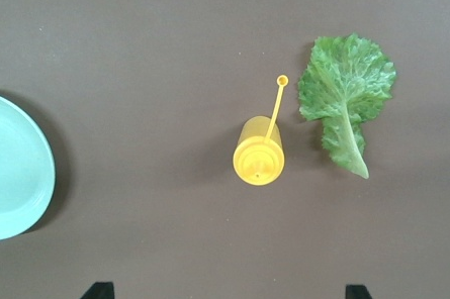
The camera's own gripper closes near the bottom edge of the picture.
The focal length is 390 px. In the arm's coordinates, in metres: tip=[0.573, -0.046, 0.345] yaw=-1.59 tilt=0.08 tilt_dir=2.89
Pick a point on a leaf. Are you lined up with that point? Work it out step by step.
Leaf: at (345, 93)
Where the gripper would land: (249, 176)
Offset right in the picture: about 0.111 m
Offset up in the picture: about 0.067 m
Picture right, in the arm's axes = (cos(yaw), sin(yaw)) = (cos(-1.59), sin(-1.59)) = (-0.019, -1.000)
Picture up, in the arm's axes = (-sin(yaw), cos(yaw)) = (1.000, -0.019)
Move = offset right * picture right + offset up * picture up = 0.111 * (-0.019, -1.000) + 0.067 * (1.000, -0.019) = (0.065, -0.112) m
Target = tip + move = (0.573, -0.046) + (0.065, -0.112) = (0.638, -0.158) m
Length of the move = sqrt(0.065^2 + (-0.112)^2) = 0.129 m
Lined up (within 0.02 m)? 0.129 >= 0.02, so no
